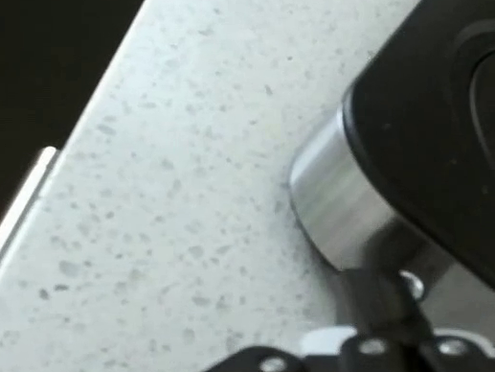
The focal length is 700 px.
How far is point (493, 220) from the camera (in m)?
0.178
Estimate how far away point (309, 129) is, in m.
0.221
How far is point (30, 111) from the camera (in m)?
0.949
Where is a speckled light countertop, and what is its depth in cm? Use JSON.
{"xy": [159, 209], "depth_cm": 17.4}
